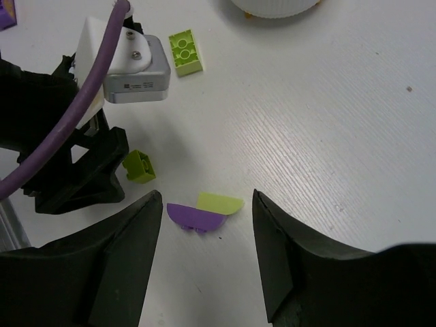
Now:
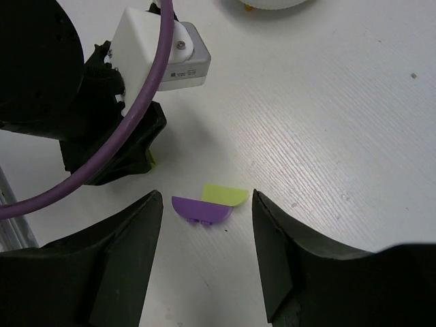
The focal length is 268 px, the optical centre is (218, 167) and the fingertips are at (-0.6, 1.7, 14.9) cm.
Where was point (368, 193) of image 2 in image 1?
[362, 204]
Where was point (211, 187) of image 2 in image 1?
[207, 194]
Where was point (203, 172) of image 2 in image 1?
[198, 179]
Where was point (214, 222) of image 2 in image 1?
[209, 230]
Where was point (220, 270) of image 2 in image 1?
[213, 277]
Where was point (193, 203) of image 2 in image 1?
[189, 210]
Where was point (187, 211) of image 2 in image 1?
[182, 218]
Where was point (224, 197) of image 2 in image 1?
[219, 206]
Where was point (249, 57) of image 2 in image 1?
[248, 65]
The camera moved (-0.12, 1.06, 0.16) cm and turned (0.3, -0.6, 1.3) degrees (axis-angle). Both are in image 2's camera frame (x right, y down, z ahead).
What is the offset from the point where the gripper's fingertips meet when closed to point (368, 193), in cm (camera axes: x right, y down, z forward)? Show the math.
In image 1: (362, 204)
Lens distortion: small
With the camera's turn undone = (362, 204) rotated by (-0.3, 0.6, -1.3) degrees = (367, 202)
Disparity in y = 202 - 193 = 9 px, too small to triangulate
Depth: about 27.9 cm
Right of the camera: about 15.9 cm
Down from the camera: about 2.8 cm
Offset = (right, down, depth) - fingertips = (15.9, 2.8, 27.9) - (-0.6, 1.7, 14.9) = (16.5, 1.1, 13.0) cm
Between the fingers? no
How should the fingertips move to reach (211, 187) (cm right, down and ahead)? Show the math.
In image 1: (207, 194)
Lens distortion: small
With the camera's turn undone = (207, 194) rotated by (-0.3, 0.6, -1.3) degrees = (210, 196)
Disparity in y = 196 - 187 = 9 px, too small to triangulate
Depth: about 28.0 cm
Right of the camera = (x - centre x) * depth / focal length = (211 - 218) * 28.0 / 268 = -0.7 cm
Down from the camera = (y - centre y) * depth / focal length = (187 - 167) * 28.0 / 268 = 2.1 cm
Offset = (right, down, depth) - fingertips = (-0.7, 2.1, 28.0) - (-0.6, 1.7, 14.9) = (-0.1, 0.4, 13.1) cm
Between the fingers? no
